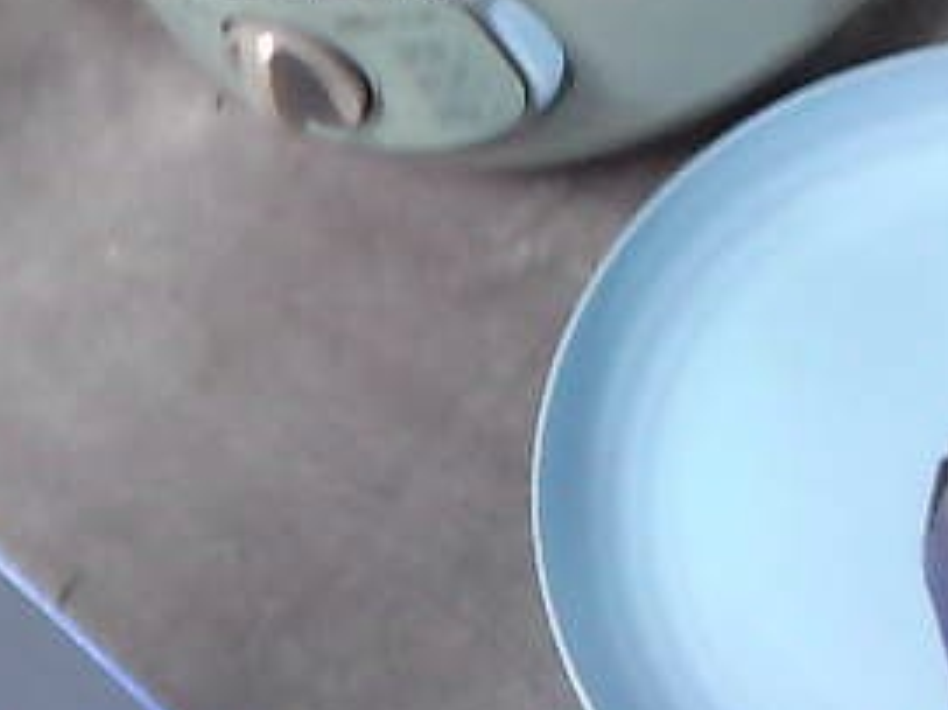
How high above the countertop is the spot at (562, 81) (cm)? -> 6.5 cm.
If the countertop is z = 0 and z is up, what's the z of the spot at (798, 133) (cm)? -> 2.1 cm.
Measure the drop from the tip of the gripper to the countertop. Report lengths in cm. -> 24.8 cm.
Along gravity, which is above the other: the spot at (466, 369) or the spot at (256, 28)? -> The spot at (256, 28).
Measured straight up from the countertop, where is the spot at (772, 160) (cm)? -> 1.9 cm.
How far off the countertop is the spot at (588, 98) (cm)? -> 5.2 cm.
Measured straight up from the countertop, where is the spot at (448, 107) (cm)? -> 7.1 cm.
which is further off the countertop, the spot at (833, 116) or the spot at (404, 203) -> The spot at (833, 116).
